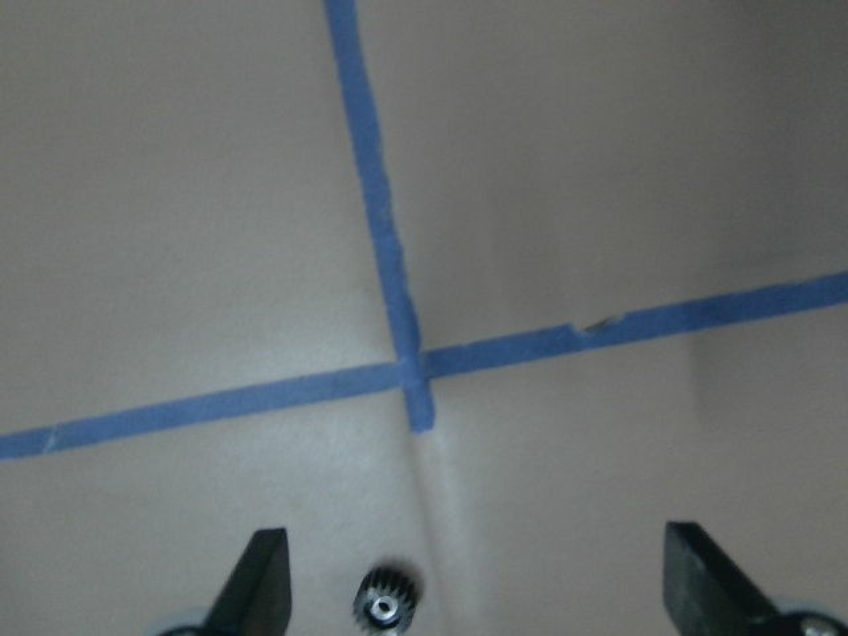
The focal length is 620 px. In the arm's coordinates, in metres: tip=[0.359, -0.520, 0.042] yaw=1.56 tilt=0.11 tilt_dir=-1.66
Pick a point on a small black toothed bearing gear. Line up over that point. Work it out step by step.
Small black toothed bearing gear: at (387, 596)
Spot straight below the gripper: (478, 468)
Gap right in the image ~ -0.033 m
Gap up in the image ~ -0.048 m
Image right, in the arm's axes = (cos(yaw), sin(yaw)) = (cos(1.56), sin(1.56)) = (0.011, 1.000)
Image up, in the arm's axes = (-sin(yaw), cos(yaw)) = (-1.000, 0.011)
Move = gap right * image right + gap up * image up = -0.033 * (0.011, 1.000) + (-0.048) * (-1.000, 0.011) = (0.048, -0.034) m
Target = tip + move = (0.359, -0.520) + (0.048, -0.034) = (0.407, -0.554) m
Distance to move = sqrt(0.048**2 + (-0.034)**2) = 0.059 m
Lined up before the move (within 0.02 m)? 0.059 >= 0.02, so no
